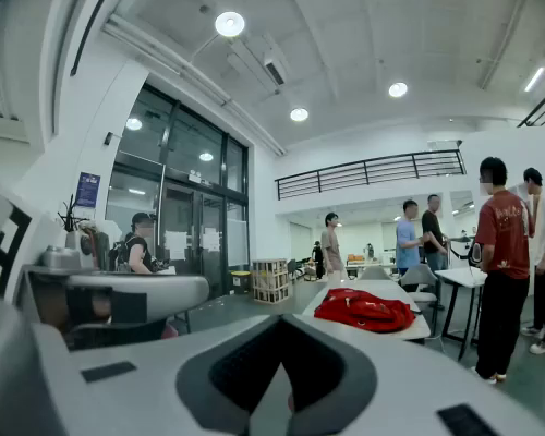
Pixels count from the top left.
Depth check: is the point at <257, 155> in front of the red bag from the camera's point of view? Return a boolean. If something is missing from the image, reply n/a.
false
